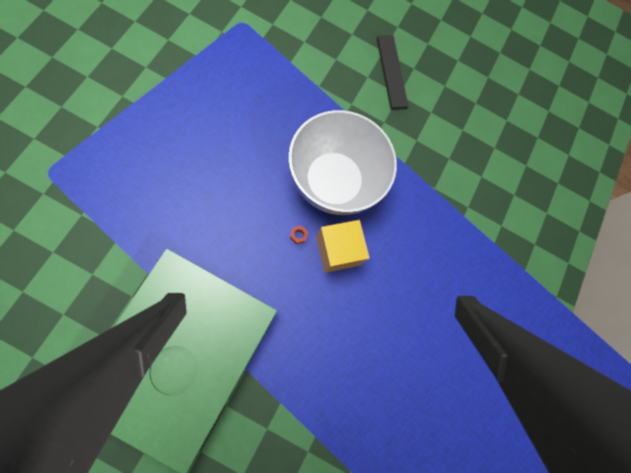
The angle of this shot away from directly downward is 16°.
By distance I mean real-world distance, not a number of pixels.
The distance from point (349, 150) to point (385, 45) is 15.1 cm.
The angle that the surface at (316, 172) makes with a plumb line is 90°.
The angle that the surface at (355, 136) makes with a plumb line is 28°.
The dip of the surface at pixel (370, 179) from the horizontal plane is 50°.
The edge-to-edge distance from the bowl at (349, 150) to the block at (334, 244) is 0.8 cm.
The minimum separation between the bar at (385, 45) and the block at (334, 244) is 15.8 cm.
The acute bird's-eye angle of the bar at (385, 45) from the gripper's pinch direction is 81°.
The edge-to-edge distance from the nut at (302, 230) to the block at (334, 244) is 1.0 cm.
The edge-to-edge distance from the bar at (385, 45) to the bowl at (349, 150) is 6.8 cm.
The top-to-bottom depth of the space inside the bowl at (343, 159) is 4.7 cm.
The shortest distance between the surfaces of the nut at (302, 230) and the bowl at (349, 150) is 2.5 cm.
